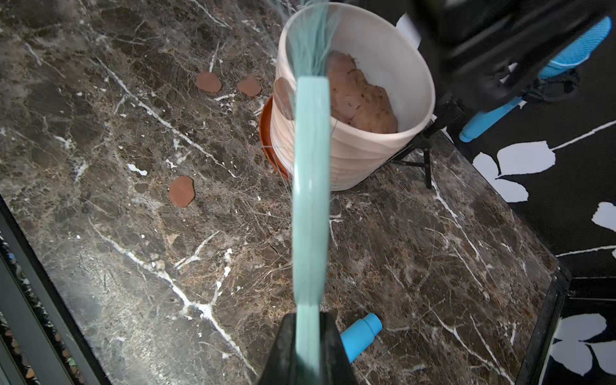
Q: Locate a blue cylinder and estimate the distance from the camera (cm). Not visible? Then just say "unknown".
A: (361,336), 29.8 cm
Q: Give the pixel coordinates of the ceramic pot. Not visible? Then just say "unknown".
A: (360,156)
